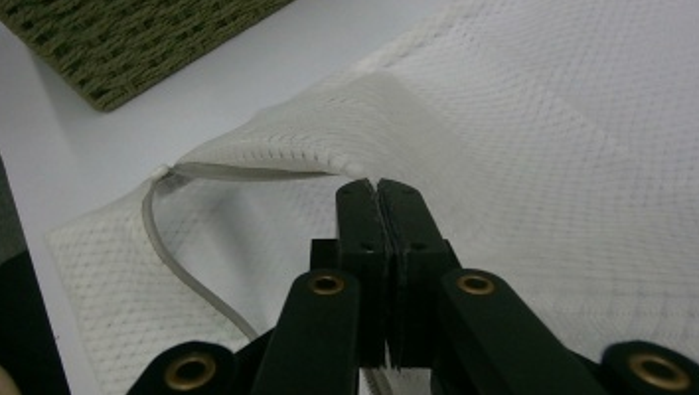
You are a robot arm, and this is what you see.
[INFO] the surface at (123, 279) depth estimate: 9 inches
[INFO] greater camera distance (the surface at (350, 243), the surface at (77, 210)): The surface at (77, 210)
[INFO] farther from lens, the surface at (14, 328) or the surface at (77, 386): The surface at (14, 328)
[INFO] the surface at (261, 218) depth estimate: 10 inches
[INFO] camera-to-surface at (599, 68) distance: 10 inches
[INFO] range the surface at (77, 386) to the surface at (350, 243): 9 inches
